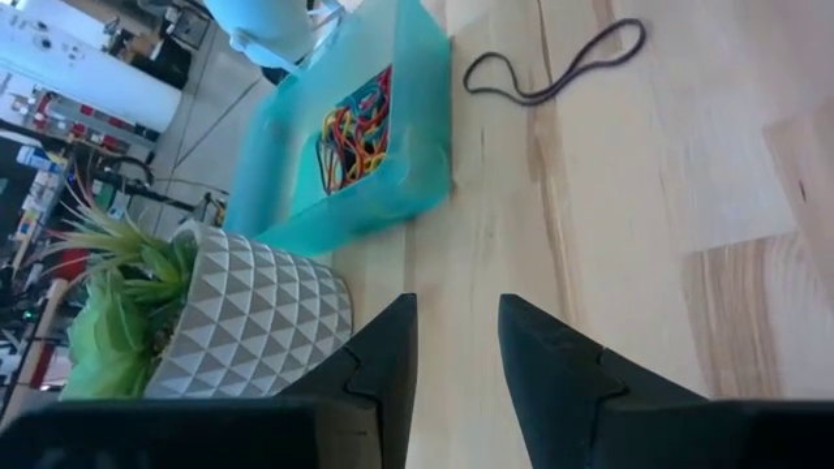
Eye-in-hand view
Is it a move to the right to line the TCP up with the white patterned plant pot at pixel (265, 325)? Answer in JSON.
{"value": false}
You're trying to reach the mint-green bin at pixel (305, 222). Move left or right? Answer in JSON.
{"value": "left"}
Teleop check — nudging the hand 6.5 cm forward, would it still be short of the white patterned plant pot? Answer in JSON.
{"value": true}
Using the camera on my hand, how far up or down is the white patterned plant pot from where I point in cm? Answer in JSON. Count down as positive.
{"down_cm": 9.3}
